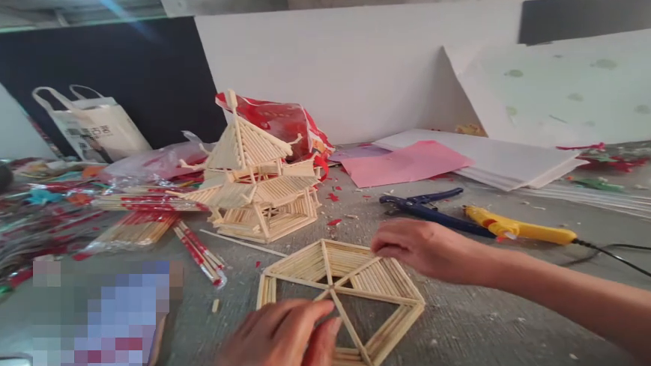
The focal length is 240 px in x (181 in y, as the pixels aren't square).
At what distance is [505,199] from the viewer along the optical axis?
0.446m

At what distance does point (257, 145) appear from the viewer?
1.141ft

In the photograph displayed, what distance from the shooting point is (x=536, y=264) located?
0.632ft

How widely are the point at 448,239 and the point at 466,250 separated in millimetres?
18

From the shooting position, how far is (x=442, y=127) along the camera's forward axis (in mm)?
907

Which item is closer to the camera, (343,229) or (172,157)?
(343,229)

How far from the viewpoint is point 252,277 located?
315 mm

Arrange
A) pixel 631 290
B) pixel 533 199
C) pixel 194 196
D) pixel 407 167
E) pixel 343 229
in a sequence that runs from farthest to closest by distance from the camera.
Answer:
pixel 407 167 > pixel 533 199 > pixel 343 229 > pixel 194 196 > pixel 631 290

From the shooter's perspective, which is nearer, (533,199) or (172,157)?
(533,199)

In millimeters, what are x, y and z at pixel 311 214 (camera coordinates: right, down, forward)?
(-25, 76, 438)

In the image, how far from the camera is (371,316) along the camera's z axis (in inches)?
9.94

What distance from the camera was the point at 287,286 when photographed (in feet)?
0.981

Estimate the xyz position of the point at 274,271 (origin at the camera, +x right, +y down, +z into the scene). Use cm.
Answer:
(-6.6, 15.3, 31.6)

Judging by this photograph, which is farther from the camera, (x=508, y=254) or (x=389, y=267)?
(x=389, y=267)

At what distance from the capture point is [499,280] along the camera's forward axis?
0.643ft

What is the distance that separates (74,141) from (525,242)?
1.328 meters

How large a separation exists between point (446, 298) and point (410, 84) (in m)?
0.907

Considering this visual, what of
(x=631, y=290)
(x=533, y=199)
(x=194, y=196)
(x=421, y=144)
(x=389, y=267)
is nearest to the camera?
(x=631, y=290)

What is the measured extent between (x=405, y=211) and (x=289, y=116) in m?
0.501

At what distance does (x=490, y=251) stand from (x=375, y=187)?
0.340 m

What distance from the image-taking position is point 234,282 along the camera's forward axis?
310mm

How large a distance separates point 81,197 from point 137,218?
0.336 metres

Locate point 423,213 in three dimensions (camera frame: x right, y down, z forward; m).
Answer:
(0.169, 0.069, 0.405)
